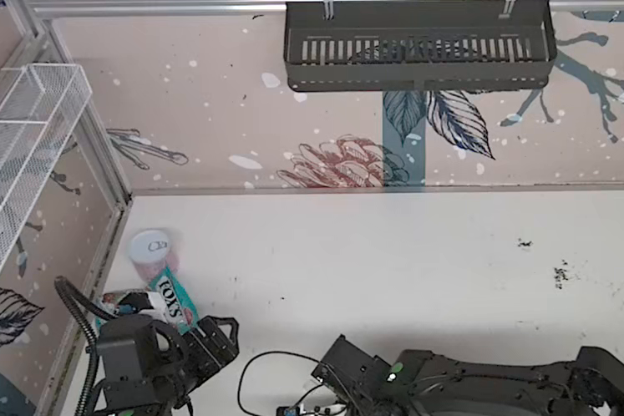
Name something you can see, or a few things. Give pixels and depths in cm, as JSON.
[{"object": "pink can", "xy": [152, 252], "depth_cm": 107.5}, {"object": "black wire basket", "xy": [395, 44], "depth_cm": 108.1}, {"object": "green candy packet", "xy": [186, 303], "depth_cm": 103.6}]
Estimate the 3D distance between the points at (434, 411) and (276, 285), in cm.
53.0
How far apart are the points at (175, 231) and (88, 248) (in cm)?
18.3
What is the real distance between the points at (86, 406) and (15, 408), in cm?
39.7
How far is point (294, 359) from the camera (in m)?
0.721
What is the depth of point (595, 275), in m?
1.102
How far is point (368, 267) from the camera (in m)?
1.102
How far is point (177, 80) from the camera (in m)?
1.085
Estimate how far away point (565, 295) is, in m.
1.076
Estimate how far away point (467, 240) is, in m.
1.157
